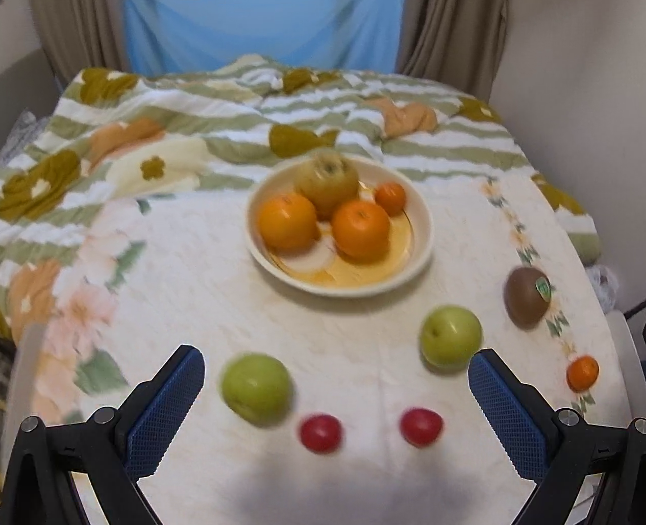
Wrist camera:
the sticker seen at (544, 289) distance from lens	0.26 m
the cream bowl seen at (419, 248) depth	0.31 m
the striped floral quilt seen at (146, 116) distance from the cream bowl seen at (419, 248)	0.84 m
camera-to-striped floral quilt seen at (146, 116) distance	0.73 m
the small orange seen at (581, 373) camera range	0.22 m
closer to camera (point (482, 180) vs point (478, 220))	point (478, 220)
